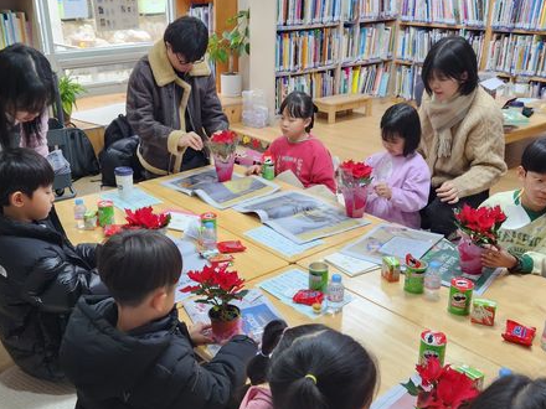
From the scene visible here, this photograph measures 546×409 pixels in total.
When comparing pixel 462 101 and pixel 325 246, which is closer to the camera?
pixel 325 246

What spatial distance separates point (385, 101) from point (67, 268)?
516cm

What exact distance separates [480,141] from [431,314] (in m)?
1.27

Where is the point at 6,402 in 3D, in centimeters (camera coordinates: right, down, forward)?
(-99, 73, 200)

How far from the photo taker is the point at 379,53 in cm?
604

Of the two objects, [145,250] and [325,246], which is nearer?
[145,250]

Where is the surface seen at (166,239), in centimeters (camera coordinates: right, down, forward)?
(-25, 8, 132)

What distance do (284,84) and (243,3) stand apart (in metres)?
0.80

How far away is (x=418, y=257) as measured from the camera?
6.12 ft

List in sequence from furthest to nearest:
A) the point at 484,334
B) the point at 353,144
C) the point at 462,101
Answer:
1. the point at 353,144
2. the point at 462,101
3. the point at 484,334

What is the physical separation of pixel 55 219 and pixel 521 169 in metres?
1.72

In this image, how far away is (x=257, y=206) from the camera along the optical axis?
89.6 inches

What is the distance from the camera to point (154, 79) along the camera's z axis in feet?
8.83

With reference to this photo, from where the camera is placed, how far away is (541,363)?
1371 millimetres

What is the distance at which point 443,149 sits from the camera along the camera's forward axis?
2.69 m

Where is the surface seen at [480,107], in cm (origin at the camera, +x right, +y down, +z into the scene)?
(93, -43, 256)

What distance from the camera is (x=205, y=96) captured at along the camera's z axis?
2883 mm

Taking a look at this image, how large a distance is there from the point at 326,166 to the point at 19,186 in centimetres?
152

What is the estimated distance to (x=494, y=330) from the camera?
1498 mm

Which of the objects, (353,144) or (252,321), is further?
(353,144)

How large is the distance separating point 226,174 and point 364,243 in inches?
33.1

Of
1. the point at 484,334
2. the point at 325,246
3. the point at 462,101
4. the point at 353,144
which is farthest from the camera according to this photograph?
the point at 353,144

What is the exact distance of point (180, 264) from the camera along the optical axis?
1327 mm
